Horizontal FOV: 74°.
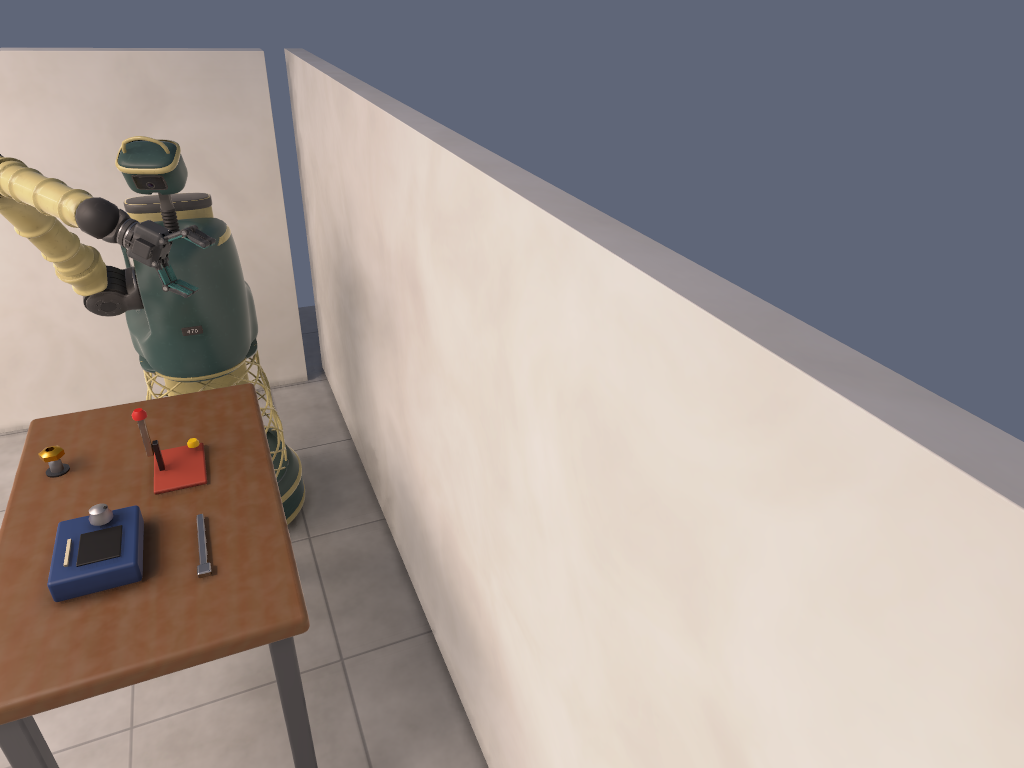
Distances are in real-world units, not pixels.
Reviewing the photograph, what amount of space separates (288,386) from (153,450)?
6.394 feet

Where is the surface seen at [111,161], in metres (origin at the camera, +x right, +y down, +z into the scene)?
(-1.661, -0.923, 2.833)

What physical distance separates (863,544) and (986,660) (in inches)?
4.41

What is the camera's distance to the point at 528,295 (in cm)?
108.7

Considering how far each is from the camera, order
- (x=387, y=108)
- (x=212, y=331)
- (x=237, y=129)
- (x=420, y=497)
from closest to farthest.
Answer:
(x=387, y=108)
(x=420, y=497)
(x=212, y=331)
(x=237, y=129)

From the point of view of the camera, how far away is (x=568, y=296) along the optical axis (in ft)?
3.158

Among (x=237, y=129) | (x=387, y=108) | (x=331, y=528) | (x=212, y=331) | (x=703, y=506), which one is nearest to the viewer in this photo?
(x=703, y=506)

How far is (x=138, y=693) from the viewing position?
2.055m

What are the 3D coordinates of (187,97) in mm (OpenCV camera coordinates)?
(-1347, -1189, 2835)

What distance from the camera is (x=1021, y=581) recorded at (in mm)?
449

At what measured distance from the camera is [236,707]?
2.027 m

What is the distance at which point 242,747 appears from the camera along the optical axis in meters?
1.923

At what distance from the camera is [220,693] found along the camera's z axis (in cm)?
206.4

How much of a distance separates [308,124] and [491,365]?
194.9 cm

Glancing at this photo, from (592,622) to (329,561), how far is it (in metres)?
1.693

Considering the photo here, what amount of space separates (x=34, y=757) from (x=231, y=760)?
0.698m

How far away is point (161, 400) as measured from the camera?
2022 millimetres

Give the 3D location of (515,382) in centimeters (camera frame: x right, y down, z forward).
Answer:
(0.6, -0.3, 120.4)

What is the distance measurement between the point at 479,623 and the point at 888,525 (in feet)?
4.365

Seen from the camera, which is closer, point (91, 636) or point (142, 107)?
point (91, 636)

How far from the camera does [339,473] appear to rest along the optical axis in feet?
9.838

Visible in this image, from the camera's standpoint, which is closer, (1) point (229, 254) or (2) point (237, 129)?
(1) point (229, 254)
